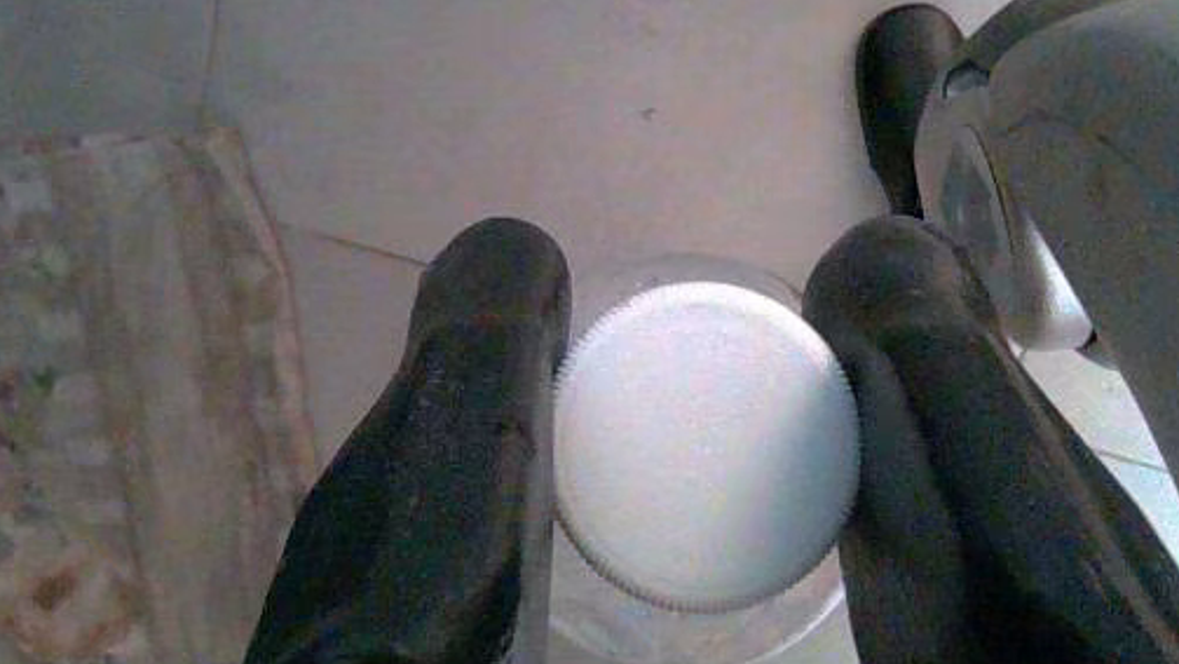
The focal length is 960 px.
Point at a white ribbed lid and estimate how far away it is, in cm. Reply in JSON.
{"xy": [706, 442], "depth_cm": 8.0}
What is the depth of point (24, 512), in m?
0.725
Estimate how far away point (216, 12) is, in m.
0.641
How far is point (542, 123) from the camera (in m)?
0.631
